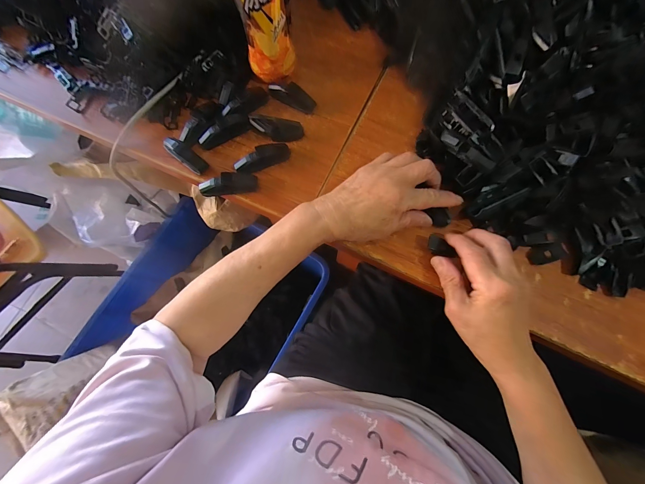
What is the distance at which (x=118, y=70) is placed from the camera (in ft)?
1.337

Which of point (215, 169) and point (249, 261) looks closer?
point (249, 261)

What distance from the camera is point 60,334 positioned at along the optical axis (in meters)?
0.974

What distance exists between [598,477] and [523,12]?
489 mm

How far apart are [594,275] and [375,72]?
384 mm

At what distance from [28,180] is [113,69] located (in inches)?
25.95

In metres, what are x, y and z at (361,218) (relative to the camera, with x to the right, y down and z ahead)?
(0.042, -0.026, 0.306)

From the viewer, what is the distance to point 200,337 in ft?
0.968

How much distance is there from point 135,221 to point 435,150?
2.181 ft

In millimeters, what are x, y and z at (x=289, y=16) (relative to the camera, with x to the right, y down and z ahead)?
(-54, -368, 467)

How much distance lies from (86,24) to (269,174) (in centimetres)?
35.5

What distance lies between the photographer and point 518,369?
26.5 centimetres

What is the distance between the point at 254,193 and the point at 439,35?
32.2 cm

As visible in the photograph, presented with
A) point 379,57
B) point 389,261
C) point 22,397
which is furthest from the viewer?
point 22,397

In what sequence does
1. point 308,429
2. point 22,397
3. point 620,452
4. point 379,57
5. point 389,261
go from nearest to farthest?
point 308,429
point 389,261
point 379,57
point 22,397
point 620,452

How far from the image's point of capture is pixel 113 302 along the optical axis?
25.57 inches

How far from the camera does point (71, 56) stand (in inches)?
17.66

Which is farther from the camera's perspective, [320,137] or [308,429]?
[320,137]

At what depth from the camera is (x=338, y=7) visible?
0.461 metres

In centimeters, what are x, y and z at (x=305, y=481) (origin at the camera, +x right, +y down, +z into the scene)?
(-1.2, 17.4, 20.7)

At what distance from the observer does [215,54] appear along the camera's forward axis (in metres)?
0.419

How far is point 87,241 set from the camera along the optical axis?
0.657m

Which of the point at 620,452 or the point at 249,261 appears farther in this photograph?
the point at 620,452
